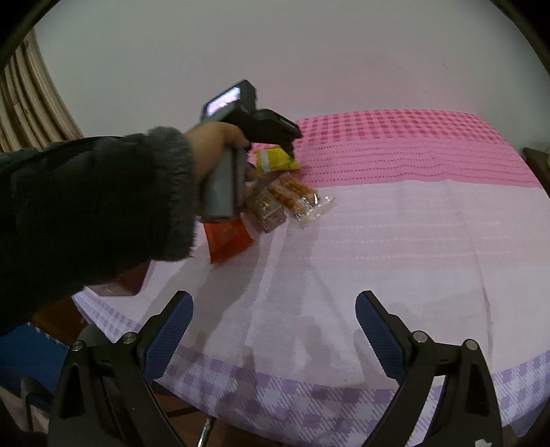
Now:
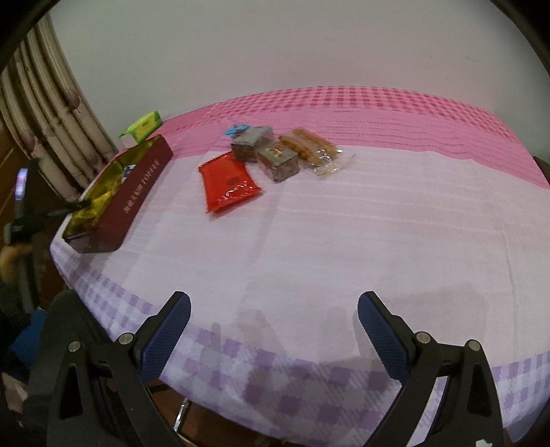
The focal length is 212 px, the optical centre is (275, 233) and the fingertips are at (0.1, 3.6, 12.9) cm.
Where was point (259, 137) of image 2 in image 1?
[249, 190]
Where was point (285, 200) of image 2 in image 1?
[274, 249]
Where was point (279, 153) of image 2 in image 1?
[266, 205]
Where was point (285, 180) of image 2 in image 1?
[274, 230]
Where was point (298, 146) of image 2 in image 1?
[284, 195]
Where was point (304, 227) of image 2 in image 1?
[290, 273]
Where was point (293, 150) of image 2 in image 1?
[278, 200]
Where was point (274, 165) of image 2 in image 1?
[262, 218]
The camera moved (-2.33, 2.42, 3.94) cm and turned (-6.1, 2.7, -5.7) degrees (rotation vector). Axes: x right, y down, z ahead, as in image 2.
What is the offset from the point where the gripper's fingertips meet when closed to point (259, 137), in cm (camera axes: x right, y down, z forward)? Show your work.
In image 1: (249, 190)
Lens distortion: too large to triangulate
Estimated depth ≈ 24.7 cm
Right of the camera ≈ -2.0 cm
Down from the camera ≈ -12.1 cm
Offset = (right, down, depth) − fingertips = (-2.0, -12.1, 24.7) − (0.1, 3.6, 12.9) = (-2.1, -15.7, 11.8) cm
Would closing now pinch that exact spot? no
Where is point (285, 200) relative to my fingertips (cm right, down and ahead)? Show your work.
In image 1: (274, 249)
Lens distortion: small
Corrected for the turn = (274, 249) rotated by (6.1, -2.7, 5.7) degrees = (264, 226)
Disparity in y = 226 − 200 = 26 px
Pixels from centre = 226 − 233 = -7 px
Depth = (focal length × move down − pixels from centre × move ahead) / disparity = (212 × 2.42 − (-7) × 3.94) / 26 = (513.04 − (-27.58)) / 26 = 540.62 / 26 = 20.8 cm
Right of the camera = (x − centre x) × depth / focal length = (285 − 275) × 20.8 / 212 = 1.0 cm
Down from the camera = (y − centre y) × depth / focal length = (200 − 233) × 20.8 / 212 = -3.2 cm
Offset = (right, down, depth) − fingertips = (1.0, -3.2, 20.8) − (0.1, 3.6, 12.9) = (0.9, -6.8, 7.9) cm
Would closing now pinch that exact spot? no
